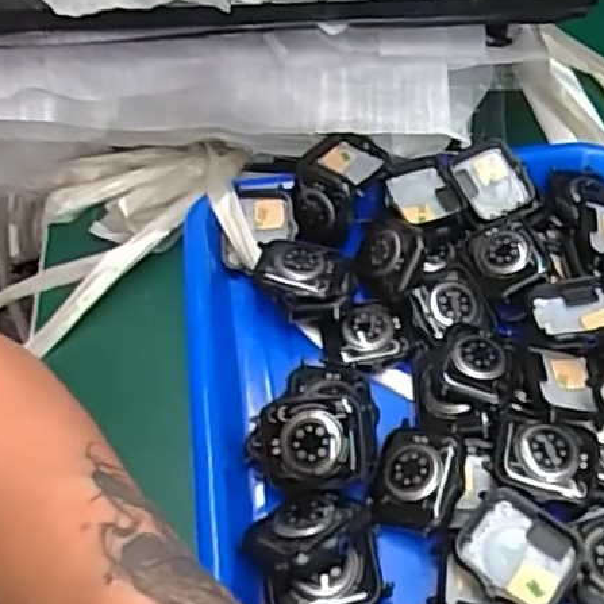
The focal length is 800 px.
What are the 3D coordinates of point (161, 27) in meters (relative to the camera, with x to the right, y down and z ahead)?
(-0.066, -0.128, 0.370)

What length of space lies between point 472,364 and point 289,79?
16.8 cm

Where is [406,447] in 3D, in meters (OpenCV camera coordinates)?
(0.045, 0.061, 0.345)

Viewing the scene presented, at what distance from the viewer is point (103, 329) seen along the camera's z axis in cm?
42.7

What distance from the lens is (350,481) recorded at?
13.22 inches

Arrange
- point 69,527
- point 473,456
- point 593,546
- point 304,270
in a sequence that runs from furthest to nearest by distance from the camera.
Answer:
point 304,270 → point 473,456 → point 593,546 → point 69,527

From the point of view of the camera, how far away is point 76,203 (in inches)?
17.88

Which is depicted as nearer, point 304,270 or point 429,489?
point 429,489

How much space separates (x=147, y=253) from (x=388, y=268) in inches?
5.09

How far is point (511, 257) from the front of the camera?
0.391 meters

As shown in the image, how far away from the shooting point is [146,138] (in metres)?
0.432

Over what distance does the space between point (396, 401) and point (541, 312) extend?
0.262 ft

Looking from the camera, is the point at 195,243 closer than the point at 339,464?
No

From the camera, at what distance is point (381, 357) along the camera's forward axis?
38.1cm

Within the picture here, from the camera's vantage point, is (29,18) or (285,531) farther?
(29,18)

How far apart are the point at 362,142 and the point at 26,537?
0.254 meters

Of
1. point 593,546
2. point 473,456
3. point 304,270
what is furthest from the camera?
point 304,270

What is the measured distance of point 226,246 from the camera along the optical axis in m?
0.420

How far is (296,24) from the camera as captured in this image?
0.379 metres

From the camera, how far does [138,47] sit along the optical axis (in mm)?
391

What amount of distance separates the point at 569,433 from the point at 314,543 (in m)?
0.115

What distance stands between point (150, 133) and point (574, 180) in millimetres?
231

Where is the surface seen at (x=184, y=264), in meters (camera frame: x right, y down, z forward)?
(-0.061, -0.021, 0.430)
